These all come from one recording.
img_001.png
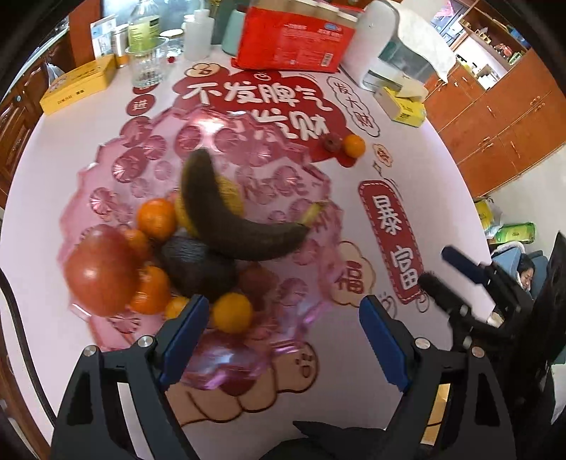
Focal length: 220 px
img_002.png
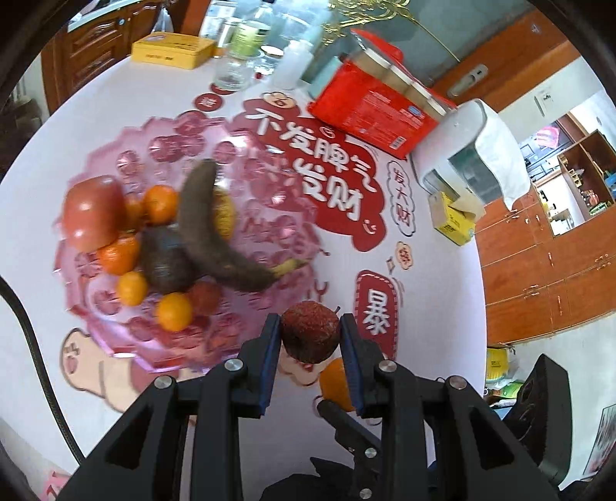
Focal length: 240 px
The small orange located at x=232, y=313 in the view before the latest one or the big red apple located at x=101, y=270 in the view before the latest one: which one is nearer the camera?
big red apple

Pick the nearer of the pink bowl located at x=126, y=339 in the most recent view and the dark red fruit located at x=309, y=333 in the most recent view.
dark red fruit

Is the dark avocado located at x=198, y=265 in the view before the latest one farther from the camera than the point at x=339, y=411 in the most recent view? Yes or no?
yes

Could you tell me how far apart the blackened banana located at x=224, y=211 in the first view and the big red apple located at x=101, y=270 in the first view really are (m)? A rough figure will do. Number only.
0.10

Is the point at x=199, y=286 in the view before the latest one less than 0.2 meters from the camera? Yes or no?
yes

